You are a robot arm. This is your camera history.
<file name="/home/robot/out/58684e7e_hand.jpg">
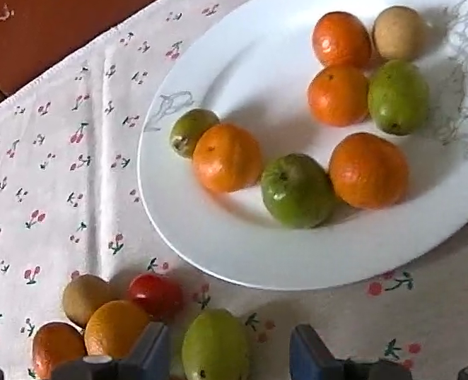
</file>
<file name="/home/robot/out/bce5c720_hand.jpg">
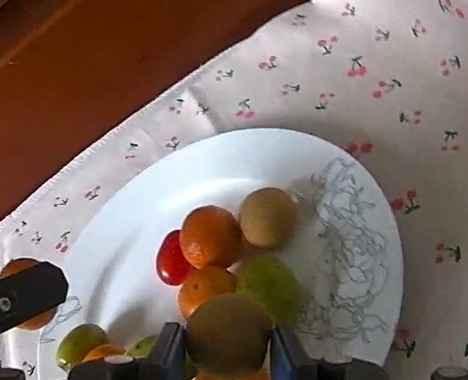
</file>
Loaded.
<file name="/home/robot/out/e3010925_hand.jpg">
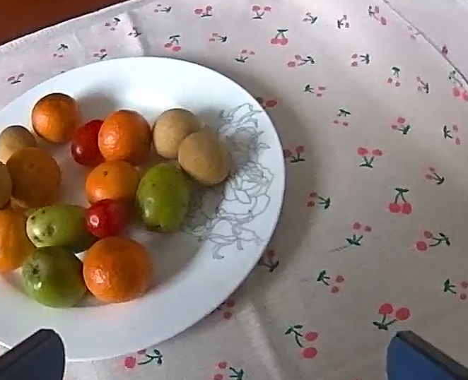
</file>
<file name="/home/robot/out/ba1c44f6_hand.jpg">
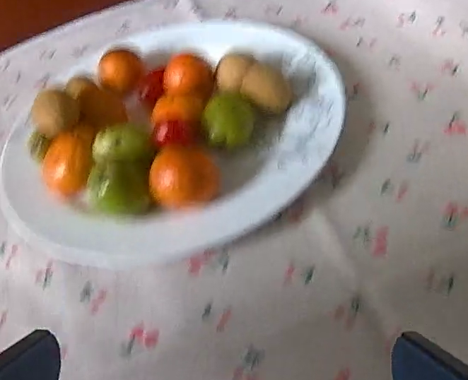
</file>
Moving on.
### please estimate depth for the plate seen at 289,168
25.4 centimetres

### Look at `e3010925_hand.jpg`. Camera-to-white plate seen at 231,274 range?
24.3 centimetres

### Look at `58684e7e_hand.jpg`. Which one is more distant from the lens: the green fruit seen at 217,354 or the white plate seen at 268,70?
the white plate

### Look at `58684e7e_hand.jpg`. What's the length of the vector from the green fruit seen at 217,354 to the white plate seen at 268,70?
16.5 centimetres

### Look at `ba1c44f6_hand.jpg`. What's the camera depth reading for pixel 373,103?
29.4 centimetres

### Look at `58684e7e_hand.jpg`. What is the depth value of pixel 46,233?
31.3 centimetres

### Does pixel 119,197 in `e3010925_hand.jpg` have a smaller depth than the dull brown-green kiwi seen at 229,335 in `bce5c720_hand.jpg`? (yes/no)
no

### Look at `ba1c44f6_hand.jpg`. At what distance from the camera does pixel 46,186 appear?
28.0 centimetres

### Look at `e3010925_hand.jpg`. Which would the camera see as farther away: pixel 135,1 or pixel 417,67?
pixel 135,1

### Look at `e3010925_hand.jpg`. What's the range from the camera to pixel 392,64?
31.2 centimetres

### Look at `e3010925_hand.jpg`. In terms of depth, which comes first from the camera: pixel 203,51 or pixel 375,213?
pixel 375,213

